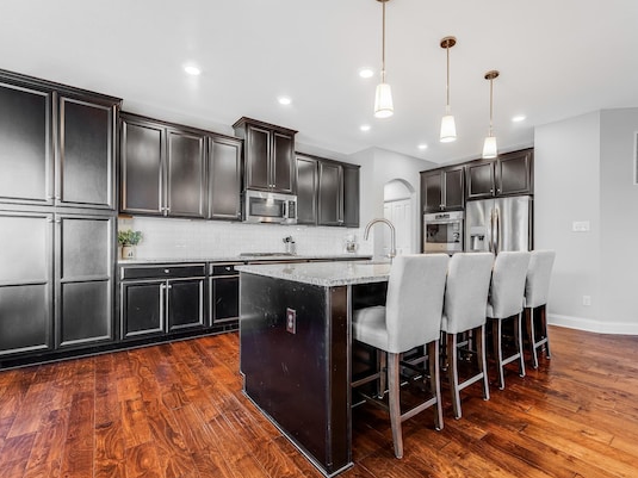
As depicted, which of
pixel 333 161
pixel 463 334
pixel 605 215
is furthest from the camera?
pixel 333 161

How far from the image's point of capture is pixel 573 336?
3.37m

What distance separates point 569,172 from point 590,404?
304cm

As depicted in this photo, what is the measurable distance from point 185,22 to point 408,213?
5.10 meters

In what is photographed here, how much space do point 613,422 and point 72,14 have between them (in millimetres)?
4285

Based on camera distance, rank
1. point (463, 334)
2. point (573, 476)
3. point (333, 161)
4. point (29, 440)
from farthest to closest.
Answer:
1. point (333, 161)
2. point (463, 334)
3. point (29, 440)
4. point (573, 476)

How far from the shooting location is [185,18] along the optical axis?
226cm

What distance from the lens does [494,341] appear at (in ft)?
7.33

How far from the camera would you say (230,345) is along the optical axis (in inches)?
133

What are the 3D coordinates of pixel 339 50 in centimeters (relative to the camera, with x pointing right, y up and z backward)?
(17, 153, -258)

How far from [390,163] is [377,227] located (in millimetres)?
1158

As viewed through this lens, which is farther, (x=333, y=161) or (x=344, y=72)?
(x=333, y=161)

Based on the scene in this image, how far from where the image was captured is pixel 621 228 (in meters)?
3.51

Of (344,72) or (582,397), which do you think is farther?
(344,72)

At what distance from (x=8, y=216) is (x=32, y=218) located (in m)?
0.15

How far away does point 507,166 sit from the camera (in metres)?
4.67

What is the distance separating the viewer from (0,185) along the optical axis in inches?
110

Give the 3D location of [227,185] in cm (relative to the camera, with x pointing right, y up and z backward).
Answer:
(-117, 69, -416)

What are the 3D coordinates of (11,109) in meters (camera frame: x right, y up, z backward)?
(-2.61, 1.11, -2.87)

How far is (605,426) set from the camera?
1.68m

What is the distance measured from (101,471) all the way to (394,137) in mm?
4686

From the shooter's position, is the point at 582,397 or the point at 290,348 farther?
the point at 582,397

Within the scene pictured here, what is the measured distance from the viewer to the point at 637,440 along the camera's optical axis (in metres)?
1.55
